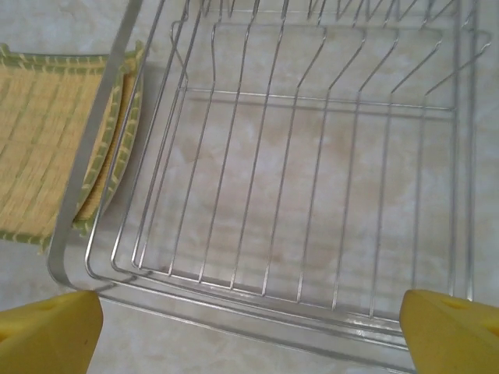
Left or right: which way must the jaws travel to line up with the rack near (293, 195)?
right
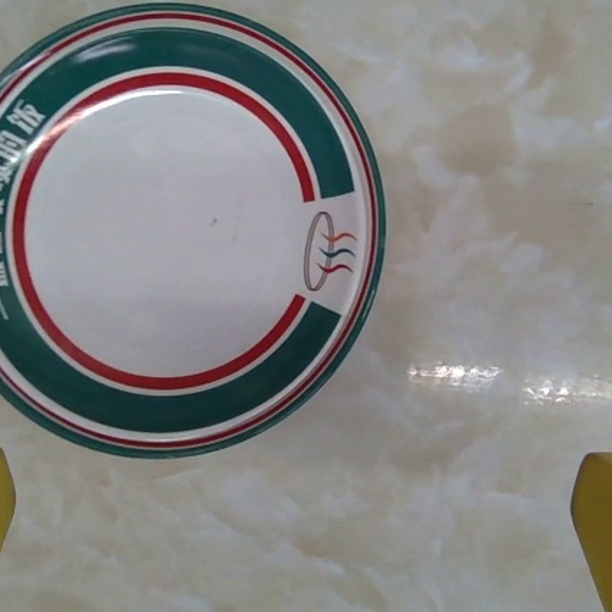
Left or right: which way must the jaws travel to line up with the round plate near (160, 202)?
left
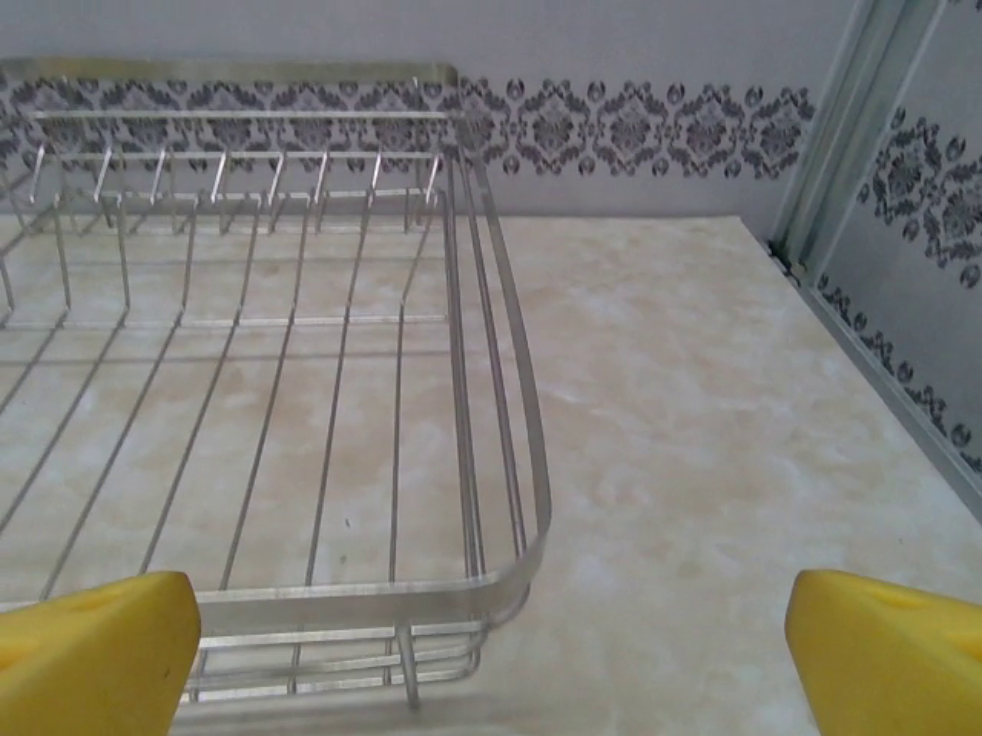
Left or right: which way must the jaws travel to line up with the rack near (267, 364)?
left
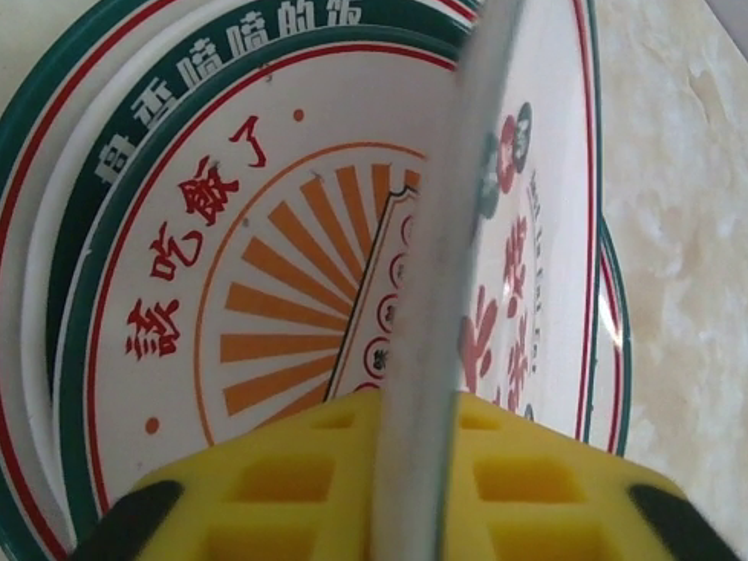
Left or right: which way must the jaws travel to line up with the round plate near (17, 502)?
left
